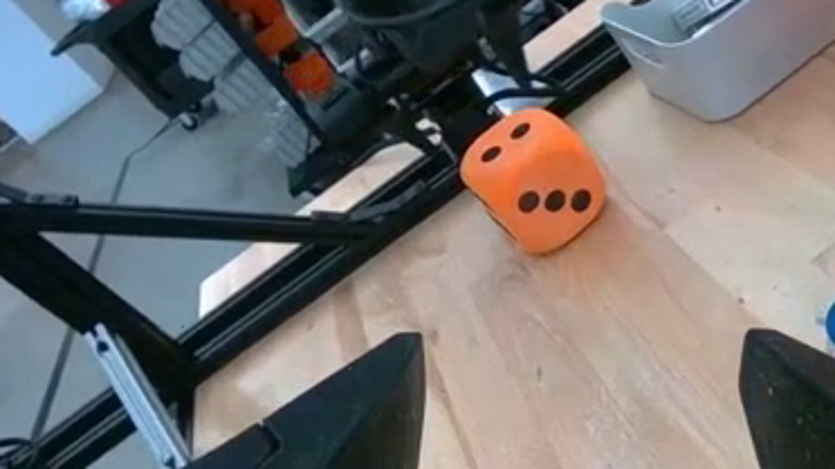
In the direction the gripper is pointing, how far off is the orange die? Report lengths in millimeters. Leave out the unit. -> 398
